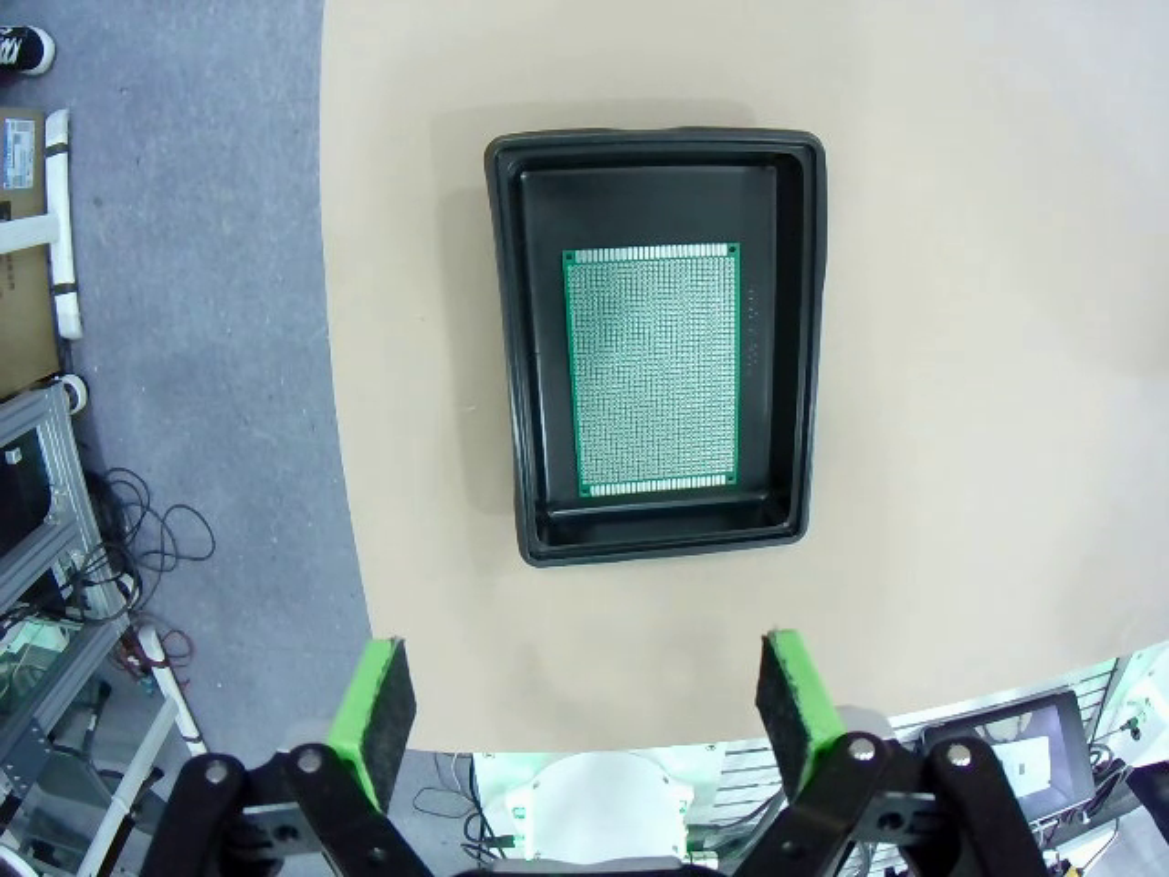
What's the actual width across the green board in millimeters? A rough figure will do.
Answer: ~79mm
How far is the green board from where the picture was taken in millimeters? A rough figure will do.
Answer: ~301mm
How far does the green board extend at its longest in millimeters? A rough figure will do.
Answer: ~118mm
